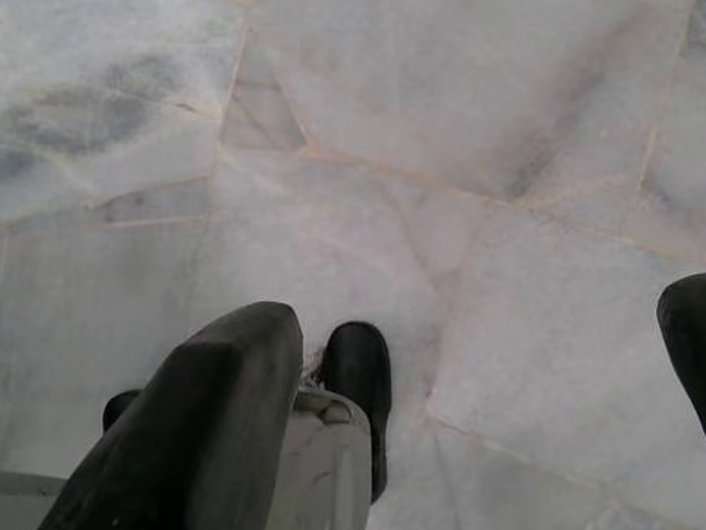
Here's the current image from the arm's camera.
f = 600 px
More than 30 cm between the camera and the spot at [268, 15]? yes
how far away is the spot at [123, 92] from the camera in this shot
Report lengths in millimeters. Estimated at 682 mm.
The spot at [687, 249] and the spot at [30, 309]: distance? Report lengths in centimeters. They're about 73.5 cm apart.
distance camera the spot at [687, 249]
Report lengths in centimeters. I'd say 61.3 cm.
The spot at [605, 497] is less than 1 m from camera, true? yes
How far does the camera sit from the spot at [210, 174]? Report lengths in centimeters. Looks like 67.4 cm.
